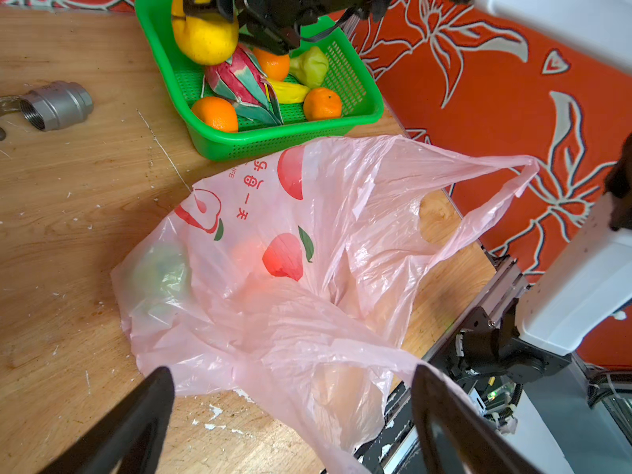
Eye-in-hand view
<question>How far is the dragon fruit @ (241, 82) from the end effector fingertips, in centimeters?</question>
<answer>41.7 centimeters</answer>
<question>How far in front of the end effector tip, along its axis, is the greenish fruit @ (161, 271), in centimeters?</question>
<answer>14.5 centimeters</answer>
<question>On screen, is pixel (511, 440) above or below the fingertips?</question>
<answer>below</answer>
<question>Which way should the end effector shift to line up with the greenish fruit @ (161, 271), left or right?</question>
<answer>left</answer>
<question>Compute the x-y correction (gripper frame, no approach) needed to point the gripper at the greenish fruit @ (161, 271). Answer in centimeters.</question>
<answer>left by 12.0 centimeters / down by 5.8 centimeters</answer>
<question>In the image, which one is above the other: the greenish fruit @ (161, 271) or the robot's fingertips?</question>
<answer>the greenish fruit @ (161, 271)</answer>
